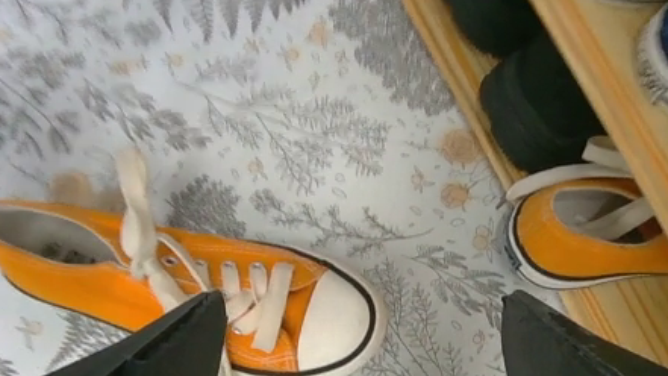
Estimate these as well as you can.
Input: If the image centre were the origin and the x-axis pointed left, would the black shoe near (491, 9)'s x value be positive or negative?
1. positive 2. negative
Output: 2
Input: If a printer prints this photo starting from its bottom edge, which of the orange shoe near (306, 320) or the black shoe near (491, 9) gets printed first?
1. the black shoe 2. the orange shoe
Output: 2
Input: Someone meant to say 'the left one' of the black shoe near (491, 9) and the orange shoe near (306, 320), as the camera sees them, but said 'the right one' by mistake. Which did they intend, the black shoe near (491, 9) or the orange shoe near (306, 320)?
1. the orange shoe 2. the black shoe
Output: 1
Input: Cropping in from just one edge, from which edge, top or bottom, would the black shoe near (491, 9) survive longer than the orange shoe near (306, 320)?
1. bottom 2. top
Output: 1
